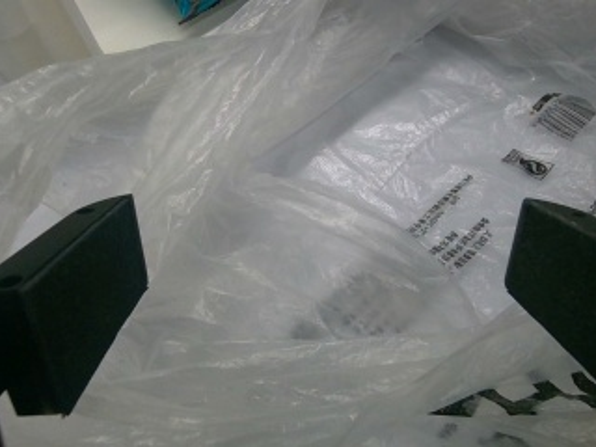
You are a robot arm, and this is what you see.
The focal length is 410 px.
Measure the straight-line distance from the spot at pixel x=148, y=377 to the spot at pixel x=285, y=237. Measure in millimeters. Digits only.
Answer: 75
How far away from the viewer does the spot at pixel x=222, y=317 sit (millimeters)? Digits only.
Answer: 150
is the camera less than 300 mm away from the spot at pixel x=140, y=421
Answer: Yes.
Next, the distance between the spot at pixel x=222, y=317 and the spot at pixel x=6, y=343. Measure in millimeters. Digits only.
Answer: 92
